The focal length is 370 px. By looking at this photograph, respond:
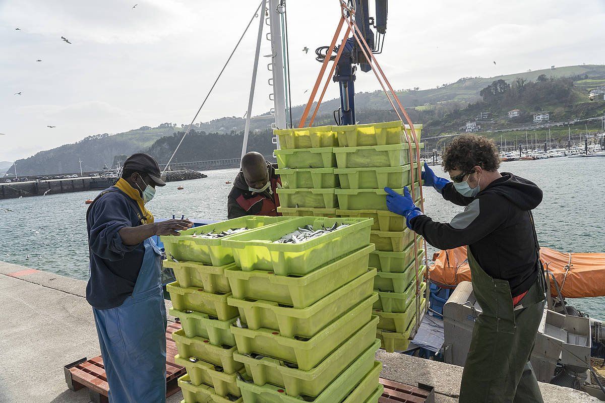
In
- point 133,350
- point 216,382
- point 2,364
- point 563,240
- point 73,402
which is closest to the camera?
point 216,382

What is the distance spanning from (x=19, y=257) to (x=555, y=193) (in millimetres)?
53726

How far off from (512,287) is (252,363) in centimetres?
192

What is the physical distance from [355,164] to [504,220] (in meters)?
1.23

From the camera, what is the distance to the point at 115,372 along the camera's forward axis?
300 cm

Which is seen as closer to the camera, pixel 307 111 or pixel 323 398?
pixel 323 398

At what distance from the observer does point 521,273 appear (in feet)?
8.77

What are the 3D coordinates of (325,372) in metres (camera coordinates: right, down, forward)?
(0.13, 0.96, 2.08)

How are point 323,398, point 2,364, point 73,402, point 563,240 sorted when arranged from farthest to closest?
point 563,240
point 2,364
point 73,402
point 323,398

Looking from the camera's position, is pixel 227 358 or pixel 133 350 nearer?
pixel 227 358

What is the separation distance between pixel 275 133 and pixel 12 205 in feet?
291

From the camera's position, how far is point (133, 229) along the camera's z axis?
8.21 ft

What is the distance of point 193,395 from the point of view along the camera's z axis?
2.61 meters

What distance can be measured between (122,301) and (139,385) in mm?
695

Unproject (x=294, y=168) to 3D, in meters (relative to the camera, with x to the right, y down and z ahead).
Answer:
(-0.07, -0.32, 3.49)

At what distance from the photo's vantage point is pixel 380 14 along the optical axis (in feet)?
36.2

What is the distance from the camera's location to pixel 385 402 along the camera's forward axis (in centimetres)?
295

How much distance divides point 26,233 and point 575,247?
46664 mm

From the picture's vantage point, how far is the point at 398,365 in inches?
152

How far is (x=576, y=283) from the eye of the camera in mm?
8180

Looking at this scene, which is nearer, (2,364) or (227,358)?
(227,358)

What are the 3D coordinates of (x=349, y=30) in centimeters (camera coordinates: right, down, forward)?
(51, -186, 400)

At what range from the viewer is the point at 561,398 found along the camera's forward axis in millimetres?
3240
